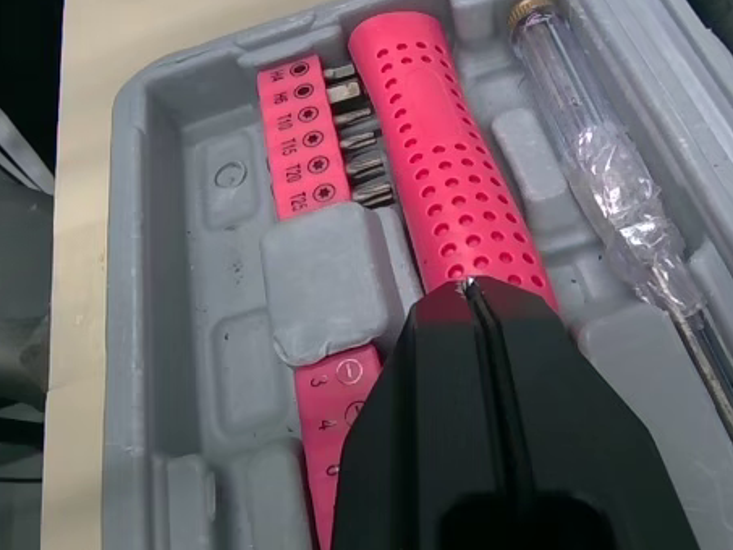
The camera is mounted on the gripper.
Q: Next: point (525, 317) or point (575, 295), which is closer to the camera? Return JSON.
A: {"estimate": "point (525, 317)"}
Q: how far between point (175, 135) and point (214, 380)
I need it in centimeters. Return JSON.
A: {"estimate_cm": 6.9}
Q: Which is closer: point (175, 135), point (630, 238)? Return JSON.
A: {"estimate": "point (630, 238)"}
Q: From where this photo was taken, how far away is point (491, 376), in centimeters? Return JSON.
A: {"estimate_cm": 7.2}
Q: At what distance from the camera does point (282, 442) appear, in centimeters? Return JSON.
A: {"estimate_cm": 11.8}
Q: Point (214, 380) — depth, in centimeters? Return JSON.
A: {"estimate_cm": 13.4}
